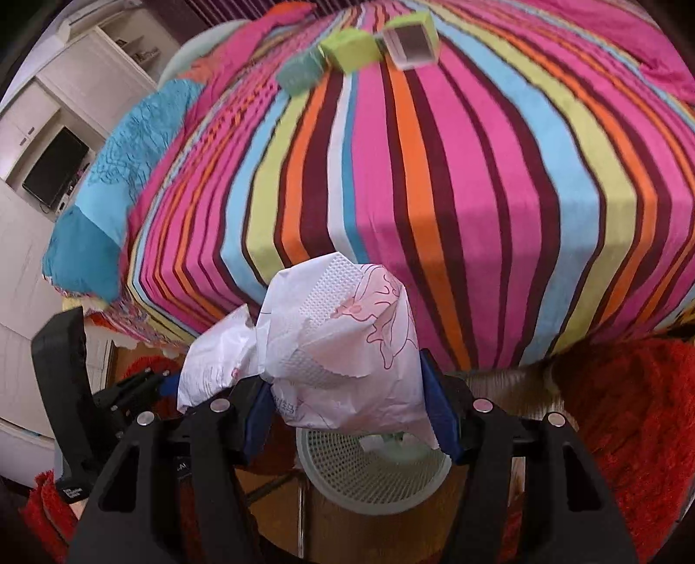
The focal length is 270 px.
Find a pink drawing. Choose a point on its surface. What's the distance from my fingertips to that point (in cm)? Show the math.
Where the fingertips would meet: pixel (354, 359), depth ≈ 12.9 cm
Pink drawing: pixel (378, 298), depth ≈ 10.3 cm
Ahead = object depth − fingertip depth = 10.3 − 12.9 = -2.6 cm
Right of the fingertips ≈ 0.9 cm
Down from the fingertips ≈ -3.2 cm
Total distance = √(ahead² + right² + down²) = √((-2.6)² + 0.9² + (-3.2)²) = 4.2 cm
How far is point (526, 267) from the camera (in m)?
0.145
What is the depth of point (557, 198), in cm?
11.6
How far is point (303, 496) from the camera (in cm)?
51.3
